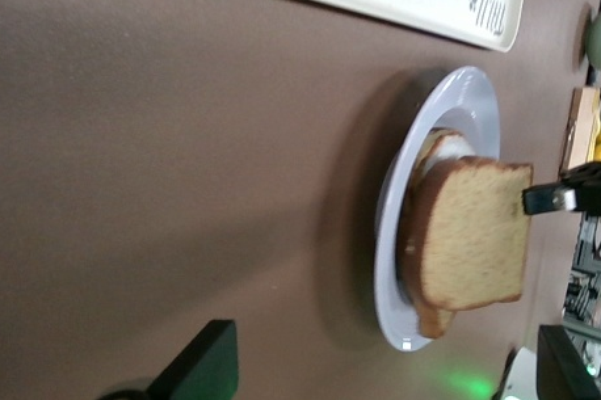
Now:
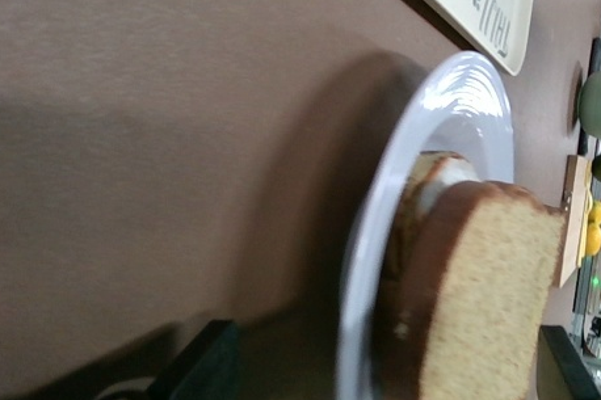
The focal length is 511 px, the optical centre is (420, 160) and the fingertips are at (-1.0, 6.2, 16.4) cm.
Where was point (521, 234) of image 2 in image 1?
[489, 187]
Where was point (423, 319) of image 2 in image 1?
[420, 242]
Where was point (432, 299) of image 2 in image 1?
[424, 231]
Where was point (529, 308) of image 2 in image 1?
[508, 233]
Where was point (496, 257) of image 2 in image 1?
[469, 204]
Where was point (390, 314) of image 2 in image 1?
[403, 239]
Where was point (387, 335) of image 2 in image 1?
[403, 251]
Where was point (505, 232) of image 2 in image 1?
[475, 188]
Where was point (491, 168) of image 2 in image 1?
[481, 135]
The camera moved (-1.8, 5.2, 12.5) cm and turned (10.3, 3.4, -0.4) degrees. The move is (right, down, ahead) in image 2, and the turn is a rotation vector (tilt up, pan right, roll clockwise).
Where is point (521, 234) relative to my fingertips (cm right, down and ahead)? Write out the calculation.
In image 1: (489, 187)
Lens distortion: small
Corrected for the turn = (489, 187) rotated by (-10.3, -3.4, 0.4) degrees = (459, 281)
Disparity in x = 459 - 521 = -62 px
Pixels from centre = 459 - 420 = 39 px
Depth = (focal length · move right - pixels from centre · move ahead) / disparity = (511 · (-1.8) - 39 · 12.5) / (-62) = (-919.8 - 487.5) / (-62) = -1407.3 / (-62) = 22.7 cm
Right of the camera = (x - centre x) · depth / focal length = (521 - 420) · 22.7 / 511 = 4.5 cm
Down from the camera = (y - centre y) · depth / focal length = (234 - 160) · 22.7 / 511 = 3.3 cm
From the fingertips = (right, down, depth) - fingertips = (4.5, 3.3, 22.7) - (-1.0, 6.2, 16.4) = (5.5, -2.9, 6.3) cm
Is that point where the fingertips would close? no
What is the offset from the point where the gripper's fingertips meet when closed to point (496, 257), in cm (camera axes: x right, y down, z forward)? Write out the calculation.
In image 1: (469, 204)
Lens distortion: small
Corrected for the turn = (469, 204) rotated by (-10.3, -3.4, 0.4) degrees = (439, 299)
Disparity in x = 439 - 496 = -57 px
Pixels from centre = 439 - 420 = 19 px
Depth = (focal length · move right - pixels from centre · move ahead) / disparity = (511 · (-1.8) - 19 · 12.5) / (-57) = (-919.8 - 237.5) / (-57) = -1157.3 / (-57) = 20.3 cm
Right of the camera = (x - centre x) · depth / focal length = (496 - 420) · 20.3 / 511 = 3.0 cm
Down from the camera = (y - centre y) · depth / focal length = (257 - 160) · 20.3 / 511 = 3.9 cm
From the fingertips = (right, down, depth) - fingertips = (3.0, 3.9, 20.3) - (-1.0, 6.2, 16.4) = (4.0, -2.3, 3.9) cm
Is that point where the fingertips would close? no
